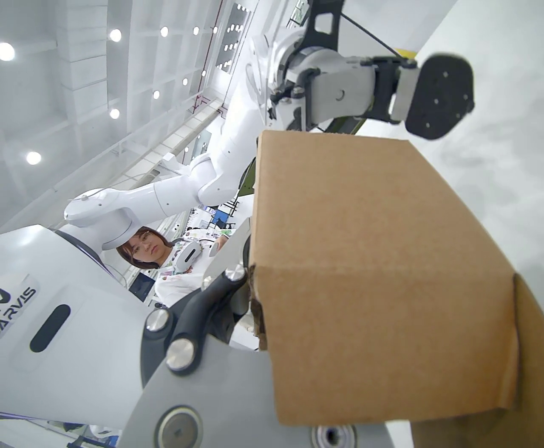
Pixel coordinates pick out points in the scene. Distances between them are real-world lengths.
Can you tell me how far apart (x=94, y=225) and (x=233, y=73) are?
674.1 cm

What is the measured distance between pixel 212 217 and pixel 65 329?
5.090m

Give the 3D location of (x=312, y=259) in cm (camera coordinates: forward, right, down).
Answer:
(5.6, 1.2, 1.3)

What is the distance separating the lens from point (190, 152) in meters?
6.085

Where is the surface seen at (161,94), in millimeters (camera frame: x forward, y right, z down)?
(5087, -2809, -3008)

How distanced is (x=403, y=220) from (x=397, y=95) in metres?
0.140

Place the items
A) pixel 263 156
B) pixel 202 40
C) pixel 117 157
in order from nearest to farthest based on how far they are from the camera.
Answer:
1. pixel 263 156
2. pixel 117 157
3. pixel 202 40

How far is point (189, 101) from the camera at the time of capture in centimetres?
602.5

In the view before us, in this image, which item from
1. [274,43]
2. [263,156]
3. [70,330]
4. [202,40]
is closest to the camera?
[263,156]

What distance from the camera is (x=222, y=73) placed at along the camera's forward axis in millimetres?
5736

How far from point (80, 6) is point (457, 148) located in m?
4.909

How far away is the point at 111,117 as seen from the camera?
4155 millimetres

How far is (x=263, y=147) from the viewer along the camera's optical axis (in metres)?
0.097

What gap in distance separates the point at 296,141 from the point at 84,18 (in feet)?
16.280

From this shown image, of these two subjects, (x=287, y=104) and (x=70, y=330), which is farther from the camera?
(x=70, y=330)

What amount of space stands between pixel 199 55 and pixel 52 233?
685.8cm

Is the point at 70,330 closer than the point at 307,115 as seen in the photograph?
No

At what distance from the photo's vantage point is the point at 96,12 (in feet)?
9.426

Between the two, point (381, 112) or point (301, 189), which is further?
point (381, 112)

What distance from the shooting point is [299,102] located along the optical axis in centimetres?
15.7

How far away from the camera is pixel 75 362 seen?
0.883ft

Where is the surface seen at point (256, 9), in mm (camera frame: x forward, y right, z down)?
(4416, -310, -4611)

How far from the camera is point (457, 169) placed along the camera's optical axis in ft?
0.748
